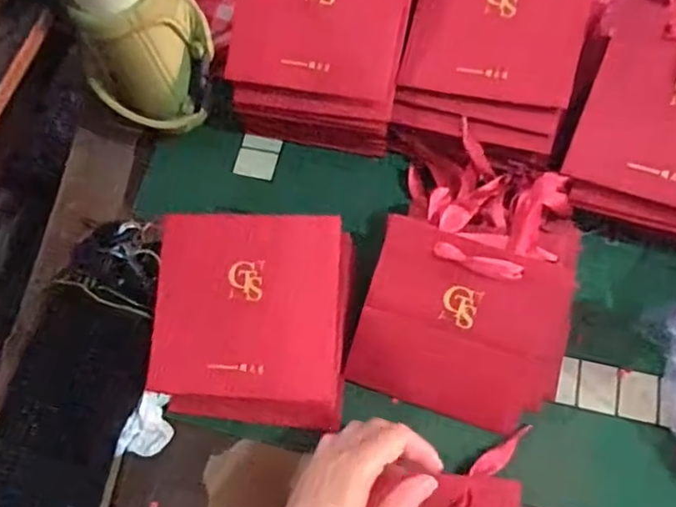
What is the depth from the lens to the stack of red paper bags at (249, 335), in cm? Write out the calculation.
Opposite edges: (250, 214), (250, 423)
Real size parallel to the image plane ≈ 16.5 cm
Size in the image = 423 - 214 = 209 px
Focal length ≈ 600 px
Distance = focal length · real size / size in the image = 600 · 16.5 / 209 = 47.4 cm
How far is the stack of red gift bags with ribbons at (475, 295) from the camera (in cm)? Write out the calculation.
Opposite edges: (463, 119), (382, 393)
Real size parallel to the image plane ≈ 22.8 cm
Size in the image = √((463 - 382)² + (393 - 119)²) = 286 px
Distance = focal length · real size / size in the image = 600 · 22.8 / 286 = 47.8 cm
